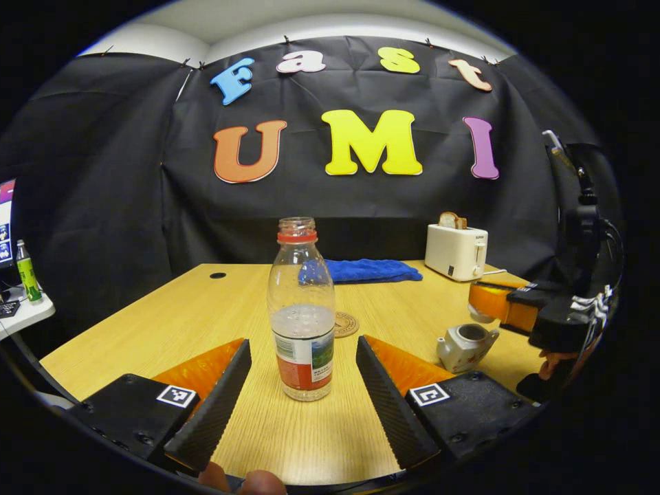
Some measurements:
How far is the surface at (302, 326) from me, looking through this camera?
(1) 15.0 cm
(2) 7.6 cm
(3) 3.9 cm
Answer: (1)
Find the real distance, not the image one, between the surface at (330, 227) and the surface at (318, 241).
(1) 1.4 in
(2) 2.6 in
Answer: (2)
